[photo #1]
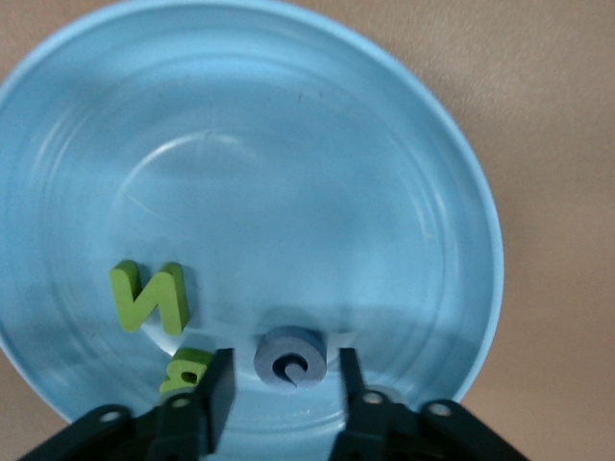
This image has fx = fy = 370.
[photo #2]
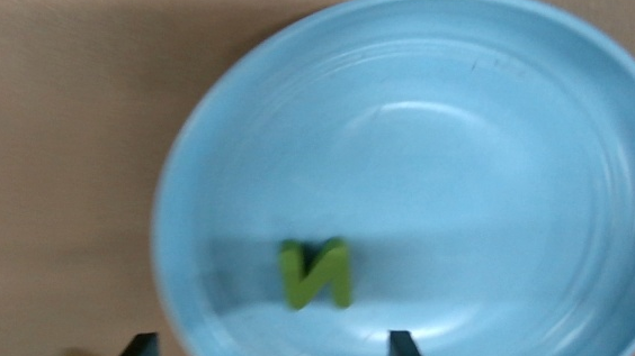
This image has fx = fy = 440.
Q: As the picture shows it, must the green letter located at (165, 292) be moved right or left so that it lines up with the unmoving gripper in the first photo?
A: right
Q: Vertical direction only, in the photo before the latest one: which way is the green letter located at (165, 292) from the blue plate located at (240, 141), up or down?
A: down
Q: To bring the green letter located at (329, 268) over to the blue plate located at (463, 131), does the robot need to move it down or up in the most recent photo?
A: up
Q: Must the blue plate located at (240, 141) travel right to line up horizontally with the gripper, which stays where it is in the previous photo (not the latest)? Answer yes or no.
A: yes
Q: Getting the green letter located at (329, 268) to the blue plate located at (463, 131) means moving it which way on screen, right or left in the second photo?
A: right
